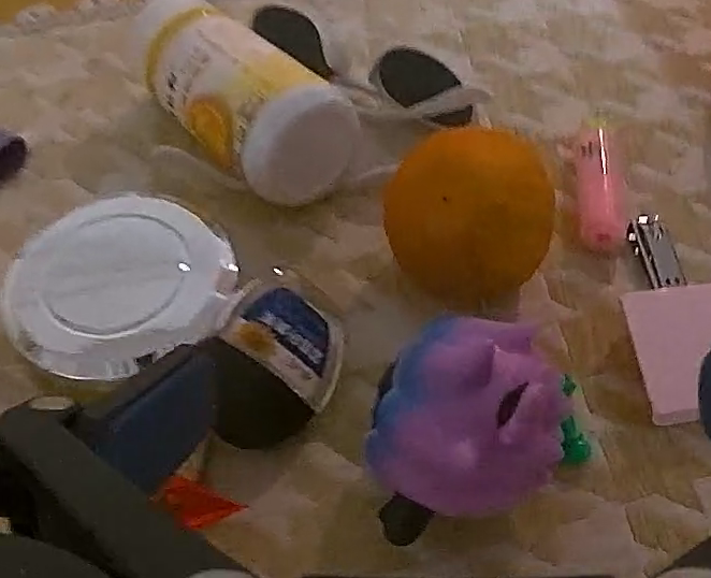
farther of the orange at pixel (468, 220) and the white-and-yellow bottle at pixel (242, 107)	The white-and-yellow bottle
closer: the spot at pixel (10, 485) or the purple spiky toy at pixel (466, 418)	The spot at pixel (10, 485)
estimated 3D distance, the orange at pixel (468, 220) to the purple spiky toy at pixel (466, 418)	0.066 metres
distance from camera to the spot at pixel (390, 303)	0.257 metres
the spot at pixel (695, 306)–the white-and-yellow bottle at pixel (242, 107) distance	0.158 metres
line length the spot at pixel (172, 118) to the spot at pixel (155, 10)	0.045 metres
